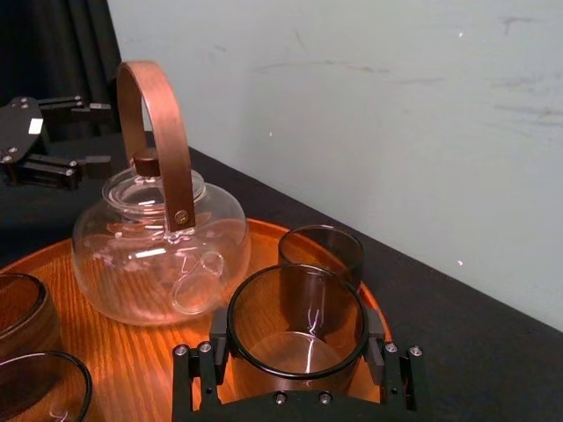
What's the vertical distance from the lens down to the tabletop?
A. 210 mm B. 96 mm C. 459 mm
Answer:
A
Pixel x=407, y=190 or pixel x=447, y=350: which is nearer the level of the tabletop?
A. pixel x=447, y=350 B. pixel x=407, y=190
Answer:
A
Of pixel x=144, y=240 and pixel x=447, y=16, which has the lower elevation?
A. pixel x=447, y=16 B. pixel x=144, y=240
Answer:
B
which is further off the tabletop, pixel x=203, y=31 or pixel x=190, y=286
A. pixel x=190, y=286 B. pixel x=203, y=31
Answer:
B
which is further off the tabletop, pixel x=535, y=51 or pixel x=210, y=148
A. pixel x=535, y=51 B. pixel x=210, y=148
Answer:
A
